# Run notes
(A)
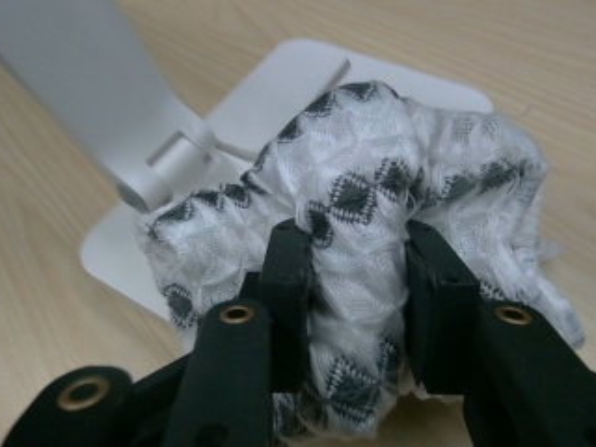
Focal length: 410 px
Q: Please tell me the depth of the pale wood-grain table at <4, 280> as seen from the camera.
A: About 172 millimeters from the camera.
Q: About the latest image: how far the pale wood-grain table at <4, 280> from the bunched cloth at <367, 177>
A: Estimated: 165 millimeters.
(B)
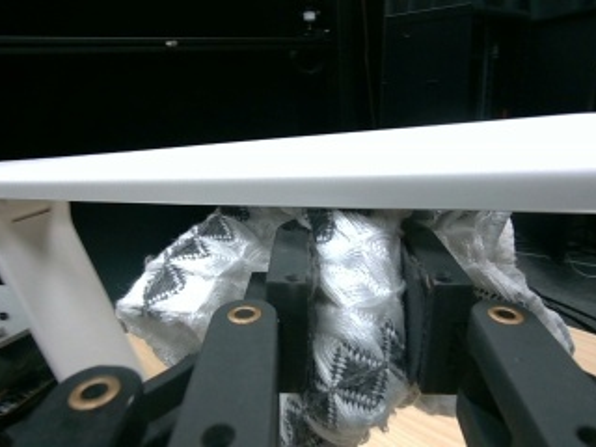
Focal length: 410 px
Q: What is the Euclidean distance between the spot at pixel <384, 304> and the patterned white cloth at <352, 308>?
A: Straight line: 7 millimeters.
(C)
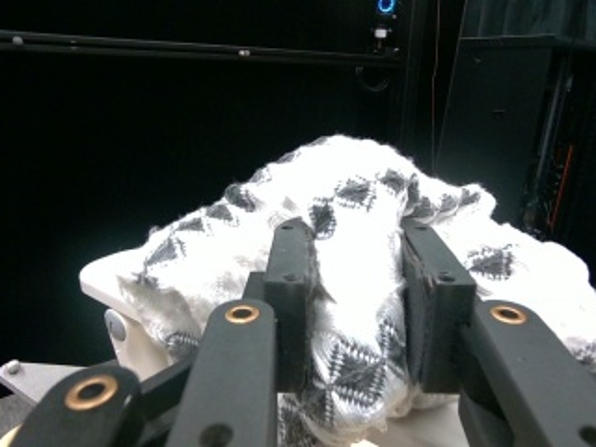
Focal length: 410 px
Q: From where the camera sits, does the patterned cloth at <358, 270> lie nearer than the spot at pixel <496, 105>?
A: yes
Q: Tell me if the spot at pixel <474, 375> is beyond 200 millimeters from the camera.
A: no
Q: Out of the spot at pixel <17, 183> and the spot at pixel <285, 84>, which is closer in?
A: The spot at pixel <17, 183> is closest.
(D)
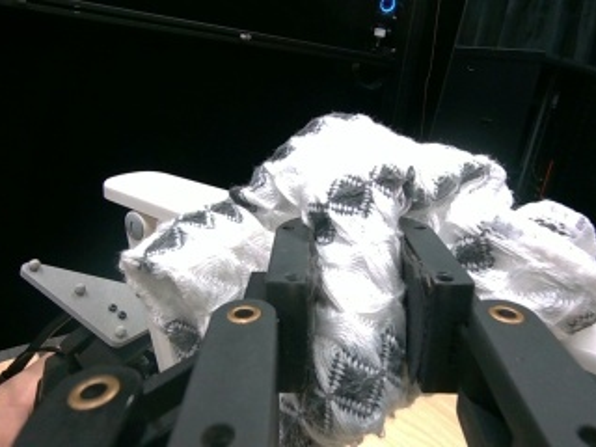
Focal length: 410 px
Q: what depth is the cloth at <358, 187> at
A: It's 97 millimeters away.
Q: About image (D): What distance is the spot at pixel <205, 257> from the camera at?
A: Close to 101 millimeters.
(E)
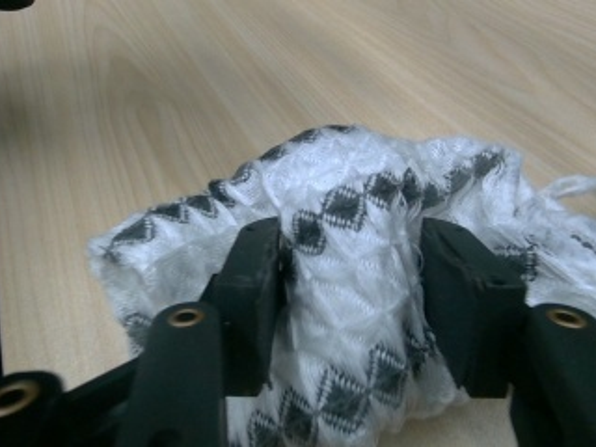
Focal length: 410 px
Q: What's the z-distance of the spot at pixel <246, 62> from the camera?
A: Depth: 214 millimeters.
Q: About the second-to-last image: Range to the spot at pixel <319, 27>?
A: Roughly 1426 millimeters.
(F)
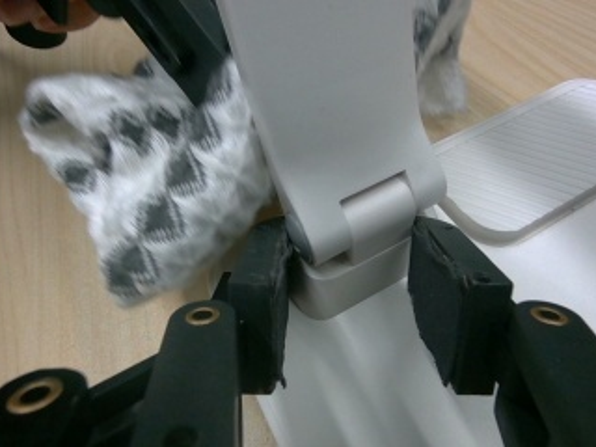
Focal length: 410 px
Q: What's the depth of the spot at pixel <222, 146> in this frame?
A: It's about 95 millimeters away.
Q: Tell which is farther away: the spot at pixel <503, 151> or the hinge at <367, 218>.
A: The spot at pixel <503, 151> sits farther back.
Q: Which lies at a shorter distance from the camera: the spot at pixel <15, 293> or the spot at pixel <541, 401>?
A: The spot at pixel <541, 401> is nearer.
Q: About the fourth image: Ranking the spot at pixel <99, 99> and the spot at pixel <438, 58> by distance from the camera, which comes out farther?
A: the spot at pixel <438, 58>
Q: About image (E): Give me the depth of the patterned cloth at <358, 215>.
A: It's roughly 85 millimeters from the lens.
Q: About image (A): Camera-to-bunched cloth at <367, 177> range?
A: 84 millimeters or so.
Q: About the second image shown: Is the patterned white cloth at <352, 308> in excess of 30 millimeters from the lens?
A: yes
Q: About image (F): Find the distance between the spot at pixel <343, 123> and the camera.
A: Somewhere near 82 millimeters.
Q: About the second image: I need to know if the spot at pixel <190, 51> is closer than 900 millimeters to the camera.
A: no
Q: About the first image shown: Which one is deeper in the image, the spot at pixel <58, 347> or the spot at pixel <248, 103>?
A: Farther: the spot at pixel <248, 103>
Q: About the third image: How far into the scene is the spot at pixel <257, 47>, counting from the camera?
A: Its depth is about 1287 millimeters.
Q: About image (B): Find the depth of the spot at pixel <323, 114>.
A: About 1743 millimeters.
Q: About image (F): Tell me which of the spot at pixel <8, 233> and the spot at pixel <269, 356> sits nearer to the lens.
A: The spot at pixel <269, 356>, by the look of it.
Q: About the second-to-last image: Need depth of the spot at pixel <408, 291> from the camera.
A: The depth is 84 millimeters.
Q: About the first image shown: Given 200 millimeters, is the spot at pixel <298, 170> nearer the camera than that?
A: yes
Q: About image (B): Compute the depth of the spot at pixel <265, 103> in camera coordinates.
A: Its depth is about 1547 millimeters.
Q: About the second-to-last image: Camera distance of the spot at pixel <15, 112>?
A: 197 millimeters.
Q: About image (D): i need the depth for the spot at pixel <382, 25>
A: The spot at pixel <382, 25> sits about 1570 millimeters away.
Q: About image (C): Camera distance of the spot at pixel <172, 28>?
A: The camera is 1137 millimeters from the spot at pixel <172, 28>.
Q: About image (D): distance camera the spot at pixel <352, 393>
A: The spot at pixel <352, 393> sits about 78 millimeters away.
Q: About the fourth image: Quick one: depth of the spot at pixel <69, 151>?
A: Looks like 1129 millimeters.
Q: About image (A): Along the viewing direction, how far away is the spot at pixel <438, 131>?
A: That's 96 millimeters.
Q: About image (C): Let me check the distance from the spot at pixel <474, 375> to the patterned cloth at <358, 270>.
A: Just about 30 millimeters.
